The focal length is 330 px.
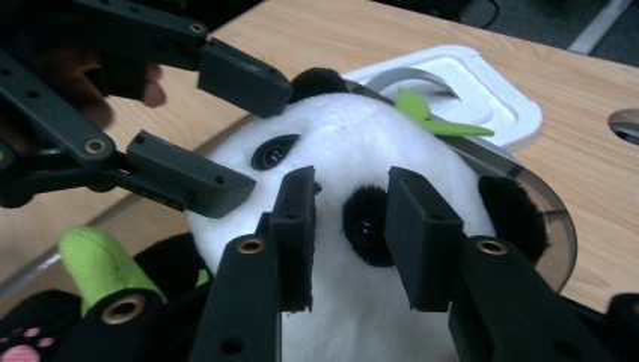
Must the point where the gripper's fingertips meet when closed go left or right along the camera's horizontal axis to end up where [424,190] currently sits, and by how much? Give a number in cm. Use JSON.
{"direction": "right", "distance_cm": 1.7}

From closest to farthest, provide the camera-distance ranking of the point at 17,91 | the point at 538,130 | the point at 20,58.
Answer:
the point at 17,91 < the point at 20,58 < the point at 538,130

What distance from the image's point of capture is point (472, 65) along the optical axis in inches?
14.46

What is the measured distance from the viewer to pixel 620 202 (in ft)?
0.83

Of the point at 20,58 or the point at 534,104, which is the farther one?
the point at 534,104

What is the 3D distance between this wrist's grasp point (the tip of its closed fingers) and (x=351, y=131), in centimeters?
2.8

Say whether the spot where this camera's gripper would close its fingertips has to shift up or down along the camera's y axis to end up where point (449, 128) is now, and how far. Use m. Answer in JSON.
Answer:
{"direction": "up", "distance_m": 0.031}

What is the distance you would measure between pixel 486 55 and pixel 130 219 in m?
0.41

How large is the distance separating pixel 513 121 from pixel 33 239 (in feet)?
1.61

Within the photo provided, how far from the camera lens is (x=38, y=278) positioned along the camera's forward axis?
149 mm

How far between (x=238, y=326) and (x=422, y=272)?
0.04m

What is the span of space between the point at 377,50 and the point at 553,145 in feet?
0.78

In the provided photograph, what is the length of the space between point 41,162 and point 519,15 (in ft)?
6.20

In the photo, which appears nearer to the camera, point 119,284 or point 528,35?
point 119,284

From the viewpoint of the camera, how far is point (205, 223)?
0.12 meters

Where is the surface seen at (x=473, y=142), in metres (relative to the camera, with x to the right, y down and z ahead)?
(0.071, -0.017, 0.149)

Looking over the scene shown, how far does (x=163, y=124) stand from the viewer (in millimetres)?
413

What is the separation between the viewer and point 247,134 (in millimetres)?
148

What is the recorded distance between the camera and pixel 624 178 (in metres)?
0.27

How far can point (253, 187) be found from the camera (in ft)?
0.40

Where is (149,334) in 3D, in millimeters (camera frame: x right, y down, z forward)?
(-27, 24, 52)

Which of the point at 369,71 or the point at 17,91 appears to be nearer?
the point at 17,91

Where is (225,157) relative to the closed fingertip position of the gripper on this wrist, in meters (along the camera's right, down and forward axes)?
(-0.049, -0.016, 0.029)

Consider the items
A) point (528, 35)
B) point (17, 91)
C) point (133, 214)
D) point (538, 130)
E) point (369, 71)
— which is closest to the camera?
point (17, 91)

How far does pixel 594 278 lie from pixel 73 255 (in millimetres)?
295

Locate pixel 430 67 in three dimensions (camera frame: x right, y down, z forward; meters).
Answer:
(0.133, -0.135, 0.389)

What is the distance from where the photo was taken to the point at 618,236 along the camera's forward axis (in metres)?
0.24
